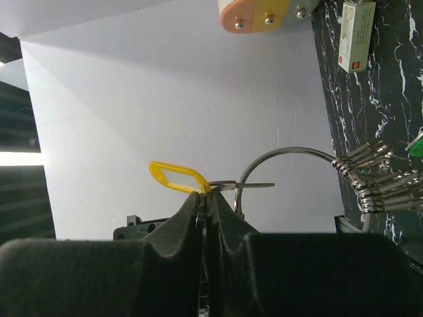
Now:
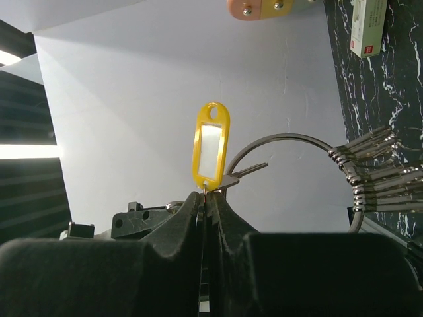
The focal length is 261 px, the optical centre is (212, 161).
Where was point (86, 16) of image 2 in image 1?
[75, 23]
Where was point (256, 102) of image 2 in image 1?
[246, 113]
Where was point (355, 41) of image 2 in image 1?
[343, 57]
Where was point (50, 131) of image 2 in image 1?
[32, 137]
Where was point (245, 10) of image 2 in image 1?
[237, 24]
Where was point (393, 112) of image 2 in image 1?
[379, 125]
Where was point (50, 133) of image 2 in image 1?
[32, 139]
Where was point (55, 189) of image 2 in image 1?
[37, 198]
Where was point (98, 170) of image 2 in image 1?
[84, 179]
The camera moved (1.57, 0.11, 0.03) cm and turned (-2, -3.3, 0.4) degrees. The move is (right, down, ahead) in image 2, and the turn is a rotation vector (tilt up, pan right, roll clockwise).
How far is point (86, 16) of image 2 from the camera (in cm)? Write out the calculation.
In image 1: (75, 23)
Lens distortion: small
With the camera's turn undone = (75, 23) rotated by (2, 3.3, -0.4) degrees = (90, 16)
Parallax in x = 90 - 86 = 4 px, too small to triangulate
Depth ≈ 83.8 cm
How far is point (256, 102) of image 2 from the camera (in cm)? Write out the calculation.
In image 1: (246, 113)
Lens distortion: small
With the camera's turn undone = (246, 113) rotated by (2, 3.3, -0.4) degrees = (261, 103)
Parallax in x = 261 - 256 = 5 px, too small to triangulate
Depth ≈ 77.9 cm
